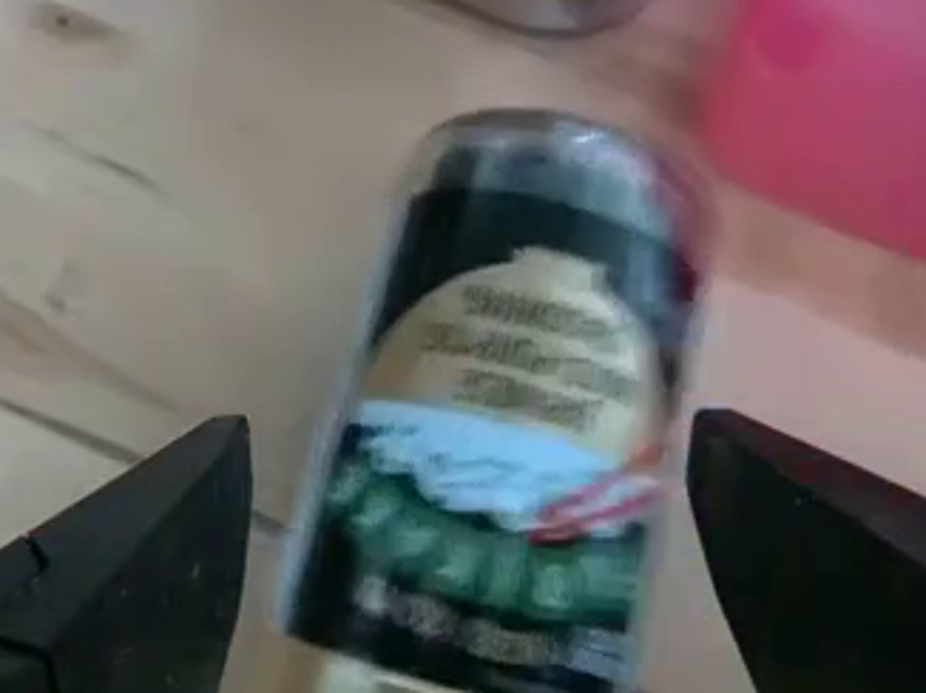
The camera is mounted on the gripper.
Prompt: Give the true size of the dark furikake seasoning jar @ (470,552) along its longest axis. (Unit: centimeters)
Response: Around 8.9 cm.

Prompt: how wide would u say the dark furikake seasoning jar @ (470,552) is
(Unit: centimeters)
Response: Around 4.9 cm.

